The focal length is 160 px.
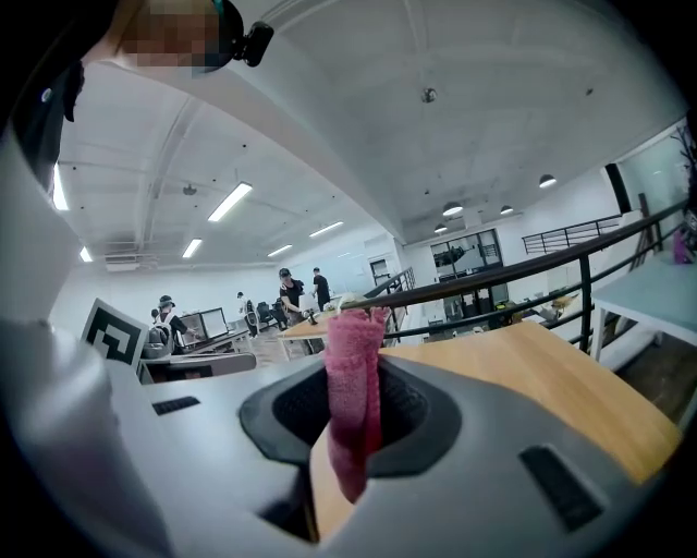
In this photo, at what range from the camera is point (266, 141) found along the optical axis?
2.223m

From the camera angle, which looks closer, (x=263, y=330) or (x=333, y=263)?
(x=263, y=330)

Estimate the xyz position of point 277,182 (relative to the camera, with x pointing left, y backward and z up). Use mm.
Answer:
(1777, -3419, 2201)

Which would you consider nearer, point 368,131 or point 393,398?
point 393,398

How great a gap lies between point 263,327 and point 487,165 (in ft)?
28.637

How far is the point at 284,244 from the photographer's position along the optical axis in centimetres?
659.6

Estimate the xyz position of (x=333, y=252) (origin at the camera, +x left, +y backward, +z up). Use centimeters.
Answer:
(71.8, -658.1, 90.3)

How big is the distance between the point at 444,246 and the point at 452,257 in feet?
1.809

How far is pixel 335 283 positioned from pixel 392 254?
2432mm

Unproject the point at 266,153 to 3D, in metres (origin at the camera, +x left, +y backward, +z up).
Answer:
(1.621, -2.485, 2.311)

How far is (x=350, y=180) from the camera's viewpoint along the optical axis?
5.442 feet

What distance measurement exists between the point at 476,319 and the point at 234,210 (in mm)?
5363

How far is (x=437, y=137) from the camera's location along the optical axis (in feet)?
8.639

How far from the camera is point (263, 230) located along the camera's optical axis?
17.922 ft

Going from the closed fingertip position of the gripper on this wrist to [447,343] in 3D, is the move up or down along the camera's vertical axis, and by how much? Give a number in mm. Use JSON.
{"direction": "down", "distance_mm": 274}

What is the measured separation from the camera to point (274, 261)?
6740mm

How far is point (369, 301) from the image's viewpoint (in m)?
0.951

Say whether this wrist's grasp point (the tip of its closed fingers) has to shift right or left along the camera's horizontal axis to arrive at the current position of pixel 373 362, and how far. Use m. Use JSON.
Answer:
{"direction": "right", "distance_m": 0.019}

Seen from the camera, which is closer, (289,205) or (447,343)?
(447,343)

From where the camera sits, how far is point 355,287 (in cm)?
607.4

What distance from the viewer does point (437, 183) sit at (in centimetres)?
428.1

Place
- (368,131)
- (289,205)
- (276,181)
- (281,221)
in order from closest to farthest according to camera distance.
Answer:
1. (368,131)
2. (276,181)
3. (289,205)
4. (281,221)

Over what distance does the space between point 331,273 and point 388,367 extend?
641.8 cm

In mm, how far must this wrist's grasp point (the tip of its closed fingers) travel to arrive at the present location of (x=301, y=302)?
1820

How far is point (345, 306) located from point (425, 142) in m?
3.863

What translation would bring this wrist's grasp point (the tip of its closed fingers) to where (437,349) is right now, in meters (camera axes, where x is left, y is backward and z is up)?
(-0.400, -0.554, -0.290)

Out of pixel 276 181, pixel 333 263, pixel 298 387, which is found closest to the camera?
pixel 298 387
